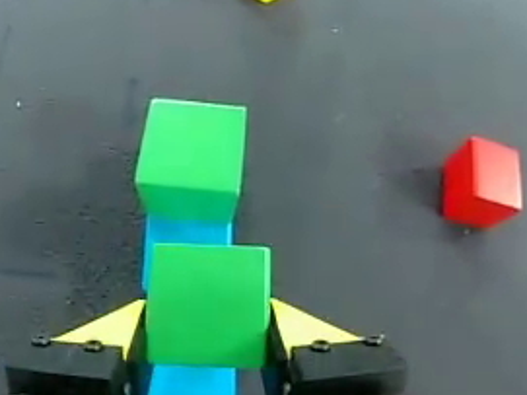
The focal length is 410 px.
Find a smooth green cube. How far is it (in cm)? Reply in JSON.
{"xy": [209, 300], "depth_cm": 9.1}
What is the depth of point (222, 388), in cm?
11.6
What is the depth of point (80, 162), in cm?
18.5
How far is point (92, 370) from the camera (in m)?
0.068
